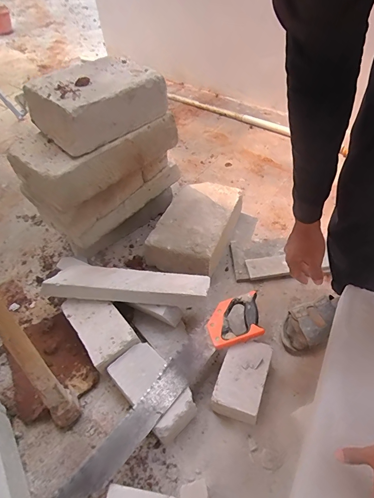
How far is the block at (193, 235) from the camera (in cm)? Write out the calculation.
Endpoints: (215, 183), (170, 272)
Actual span ≈ 31.2 cm
Apparent span = √((215 − 170)² + (272 − 183)²) = 100 px
Focal length ≈ 330 px
Depth = focal length × actual span ÷ apparent span = 330 × 31.2 ÷ 100 = 103.0 cm
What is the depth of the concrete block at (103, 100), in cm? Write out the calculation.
Endpoints: (35, 126), (161, 76)
Actual span ≈ 31.3 cm
Apparent span = √((161 − 35)² + (126 − 76)²) = 136 px
Depth = focal length × actual span ÷ apparent span = 330 × 31.3 ÷ 136 = 75.9 cm
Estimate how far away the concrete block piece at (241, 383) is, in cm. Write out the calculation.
Endpoints: (250, 341), (232, 418)
Actual span ≈ 17.5 cm
Apparent span = √((250 − 232)² + (418 − 341)²) = 79 px
Depth = focal length × actual span ÷ apparent span = 330 × 17.5 ÷ 79 = 73.1 cm
